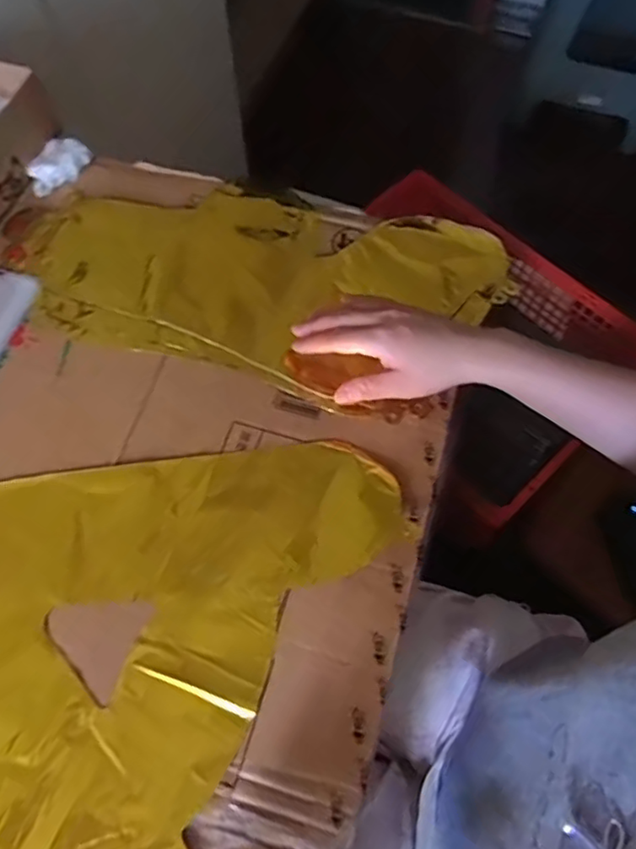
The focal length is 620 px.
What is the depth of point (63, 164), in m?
0.60
